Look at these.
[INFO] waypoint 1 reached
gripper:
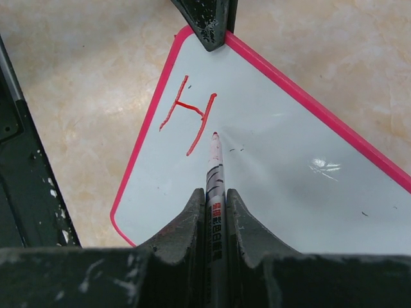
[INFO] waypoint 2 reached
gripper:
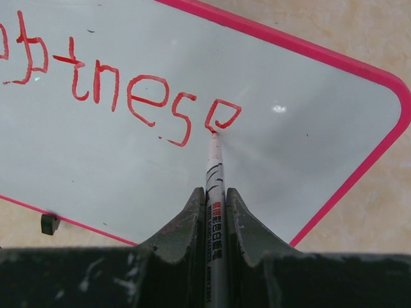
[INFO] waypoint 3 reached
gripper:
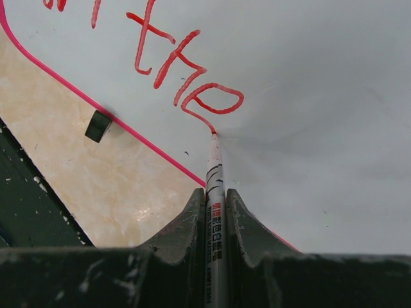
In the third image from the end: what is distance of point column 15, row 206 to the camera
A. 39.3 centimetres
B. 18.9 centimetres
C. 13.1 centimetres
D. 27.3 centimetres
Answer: A
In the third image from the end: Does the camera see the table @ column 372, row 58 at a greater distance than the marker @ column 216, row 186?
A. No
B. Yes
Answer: B
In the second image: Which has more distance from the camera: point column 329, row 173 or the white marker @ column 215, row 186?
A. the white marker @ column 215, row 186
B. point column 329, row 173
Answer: B
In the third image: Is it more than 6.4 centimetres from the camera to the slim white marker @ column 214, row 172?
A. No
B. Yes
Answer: B
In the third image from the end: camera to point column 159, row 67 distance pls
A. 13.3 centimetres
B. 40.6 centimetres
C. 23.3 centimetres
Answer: B
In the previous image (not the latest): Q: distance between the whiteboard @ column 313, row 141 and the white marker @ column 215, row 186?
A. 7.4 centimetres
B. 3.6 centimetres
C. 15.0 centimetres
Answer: A
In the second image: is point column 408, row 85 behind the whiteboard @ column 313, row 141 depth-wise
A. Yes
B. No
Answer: A
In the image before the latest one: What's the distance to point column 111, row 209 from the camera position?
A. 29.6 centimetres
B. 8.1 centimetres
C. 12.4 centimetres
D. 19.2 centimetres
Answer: A
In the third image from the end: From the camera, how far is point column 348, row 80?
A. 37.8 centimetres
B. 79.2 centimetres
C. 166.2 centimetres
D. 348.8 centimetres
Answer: A
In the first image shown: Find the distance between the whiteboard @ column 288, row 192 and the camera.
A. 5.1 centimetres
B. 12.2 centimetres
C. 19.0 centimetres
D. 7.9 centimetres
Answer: C
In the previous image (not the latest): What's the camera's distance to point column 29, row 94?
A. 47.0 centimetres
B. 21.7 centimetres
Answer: B
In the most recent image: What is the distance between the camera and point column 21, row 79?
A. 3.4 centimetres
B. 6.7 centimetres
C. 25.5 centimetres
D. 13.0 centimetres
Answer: C
